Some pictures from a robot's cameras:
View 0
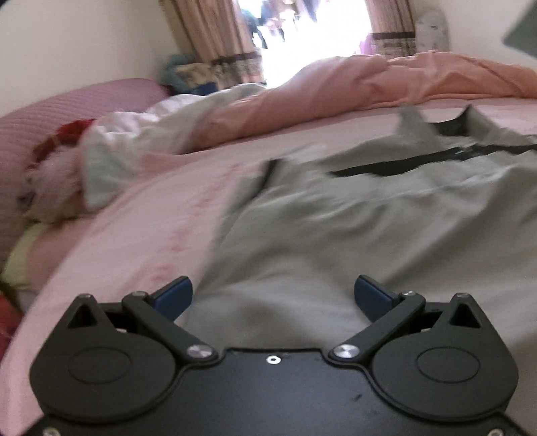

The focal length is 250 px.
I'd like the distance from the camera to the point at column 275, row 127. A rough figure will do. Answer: 68 cm
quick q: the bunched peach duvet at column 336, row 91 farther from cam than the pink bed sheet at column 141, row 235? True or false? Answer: true
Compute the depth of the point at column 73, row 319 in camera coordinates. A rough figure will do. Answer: 6 cm
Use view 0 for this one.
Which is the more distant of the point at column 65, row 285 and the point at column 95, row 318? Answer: the point at column 65, row 285
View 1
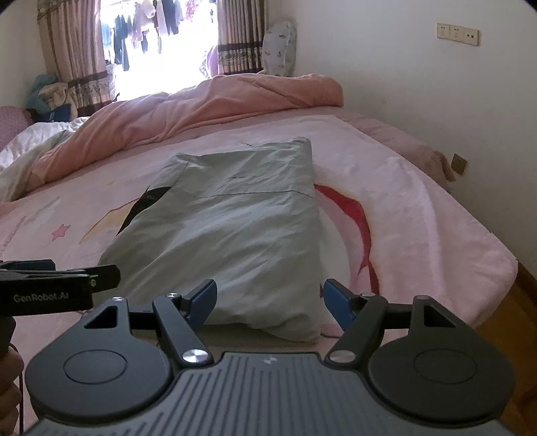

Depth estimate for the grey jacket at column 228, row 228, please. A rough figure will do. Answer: 27 cm
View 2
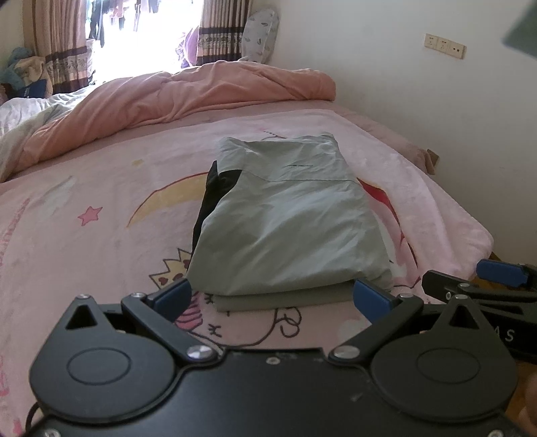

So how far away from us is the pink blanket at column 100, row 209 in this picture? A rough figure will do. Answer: 37 cm
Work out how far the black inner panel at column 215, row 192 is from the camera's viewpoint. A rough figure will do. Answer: 37 cm
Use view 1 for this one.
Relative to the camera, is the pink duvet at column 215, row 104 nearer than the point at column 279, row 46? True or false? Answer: true
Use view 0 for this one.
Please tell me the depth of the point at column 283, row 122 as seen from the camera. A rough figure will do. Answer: 68 cm
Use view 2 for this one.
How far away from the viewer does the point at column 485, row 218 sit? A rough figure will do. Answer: 97 cm
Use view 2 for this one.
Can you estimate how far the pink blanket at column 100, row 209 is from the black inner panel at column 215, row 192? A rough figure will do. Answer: 22 cm
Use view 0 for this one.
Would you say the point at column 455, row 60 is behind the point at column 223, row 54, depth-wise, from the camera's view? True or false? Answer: false
